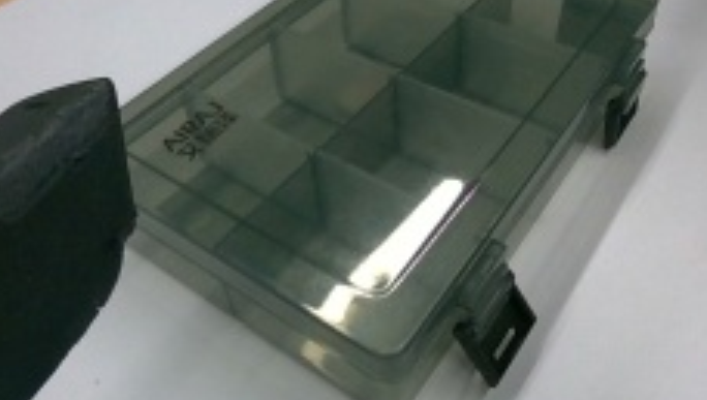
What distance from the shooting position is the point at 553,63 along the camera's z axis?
258 mm

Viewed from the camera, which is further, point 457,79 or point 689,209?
point 457,79

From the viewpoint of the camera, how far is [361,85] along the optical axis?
0.858ft

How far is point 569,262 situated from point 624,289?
0.068 feet

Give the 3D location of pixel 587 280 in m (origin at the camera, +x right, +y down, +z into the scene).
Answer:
(0.081, 0.028, 0.232)

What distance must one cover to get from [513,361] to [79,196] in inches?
6.59

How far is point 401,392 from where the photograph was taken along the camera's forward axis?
0.193 metres

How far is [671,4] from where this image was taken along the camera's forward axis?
340 mm

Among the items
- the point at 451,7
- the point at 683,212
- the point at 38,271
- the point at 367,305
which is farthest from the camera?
the point at 451,7

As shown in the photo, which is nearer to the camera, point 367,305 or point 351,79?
point 367,305

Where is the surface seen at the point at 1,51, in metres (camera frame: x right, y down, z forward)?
(-0.178, -0.076, 0.344)

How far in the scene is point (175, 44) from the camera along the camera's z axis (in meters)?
0.340

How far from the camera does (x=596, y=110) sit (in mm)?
247

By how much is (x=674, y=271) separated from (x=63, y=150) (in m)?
0.215

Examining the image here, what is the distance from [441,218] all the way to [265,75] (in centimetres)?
12.3

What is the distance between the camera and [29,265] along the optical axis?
70 millimetres

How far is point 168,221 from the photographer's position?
0.205m

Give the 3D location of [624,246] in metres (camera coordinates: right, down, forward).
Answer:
(0.098, 0.017, 0.240)

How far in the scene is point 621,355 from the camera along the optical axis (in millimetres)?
213

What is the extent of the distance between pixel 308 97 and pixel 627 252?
0.141 meters

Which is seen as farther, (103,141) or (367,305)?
(367,305)

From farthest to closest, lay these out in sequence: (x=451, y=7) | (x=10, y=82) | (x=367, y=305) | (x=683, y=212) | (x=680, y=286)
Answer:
(x=10, y=82)
(x=451, y=7)
(x=683, y=212)
(x=680, y=286)
(x=367, y=305)

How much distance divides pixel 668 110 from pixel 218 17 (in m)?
0.228
